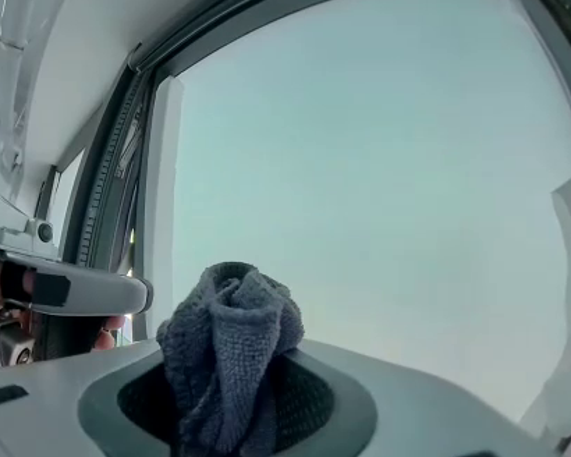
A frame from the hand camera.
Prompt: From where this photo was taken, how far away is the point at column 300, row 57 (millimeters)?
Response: 308 mm

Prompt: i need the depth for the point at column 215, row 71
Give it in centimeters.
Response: 38.9 cm

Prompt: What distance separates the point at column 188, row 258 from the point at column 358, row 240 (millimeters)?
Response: 309 mm

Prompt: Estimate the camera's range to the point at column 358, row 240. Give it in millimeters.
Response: 264 mm

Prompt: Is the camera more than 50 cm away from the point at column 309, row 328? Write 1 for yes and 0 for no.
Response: 0

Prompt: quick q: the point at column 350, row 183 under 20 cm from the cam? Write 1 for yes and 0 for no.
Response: 0

